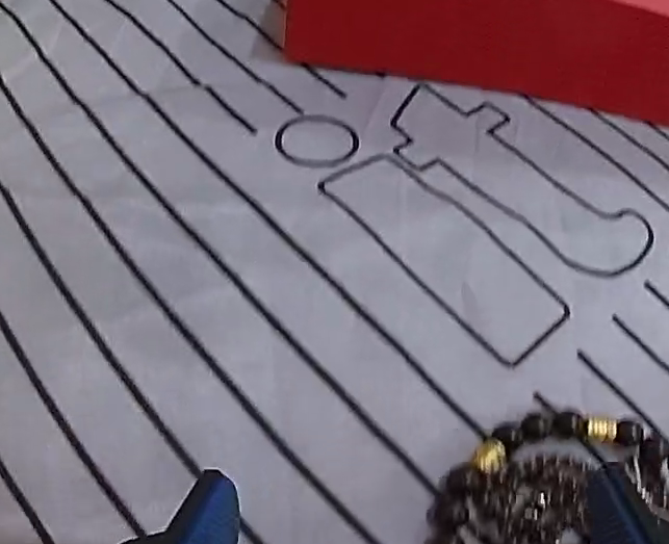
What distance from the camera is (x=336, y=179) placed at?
18.7cm

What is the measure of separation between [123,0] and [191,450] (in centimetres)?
19.0

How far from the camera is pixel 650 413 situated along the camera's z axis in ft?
0.494

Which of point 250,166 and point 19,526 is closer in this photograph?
point 19,526

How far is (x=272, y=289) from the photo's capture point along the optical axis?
16.3 centimetres

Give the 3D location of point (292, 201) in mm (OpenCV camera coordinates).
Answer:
(-12, -20, 181)

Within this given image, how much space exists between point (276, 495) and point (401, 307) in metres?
0.058

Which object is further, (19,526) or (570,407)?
(570,407)

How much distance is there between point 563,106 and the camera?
222 millimetres

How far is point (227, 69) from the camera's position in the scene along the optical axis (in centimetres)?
21.5

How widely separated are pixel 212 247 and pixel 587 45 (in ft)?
0.464

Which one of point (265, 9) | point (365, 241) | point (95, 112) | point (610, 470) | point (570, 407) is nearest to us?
point (610, 470)

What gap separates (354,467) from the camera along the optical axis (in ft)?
0.452

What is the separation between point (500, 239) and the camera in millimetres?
179

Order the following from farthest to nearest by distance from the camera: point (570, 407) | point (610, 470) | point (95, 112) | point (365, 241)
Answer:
1. point (95, 112)
2. point (365, 241)
3. point (570, 407)
4. point (610, 470)

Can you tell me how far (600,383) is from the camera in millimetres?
154

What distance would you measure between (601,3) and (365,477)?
163 millimetres

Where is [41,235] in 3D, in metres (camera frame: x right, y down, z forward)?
(-0.082, -0.011, 0.165)

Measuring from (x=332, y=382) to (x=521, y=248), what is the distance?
2.75 inches

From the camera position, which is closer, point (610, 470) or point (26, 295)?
point (610, 470)

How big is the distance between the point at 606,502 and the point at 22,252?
0.505ft

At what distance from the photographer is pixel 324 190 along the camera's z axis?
184mm

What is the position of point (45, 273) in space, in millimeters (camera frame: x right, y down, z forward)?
(-77, -1, 159)
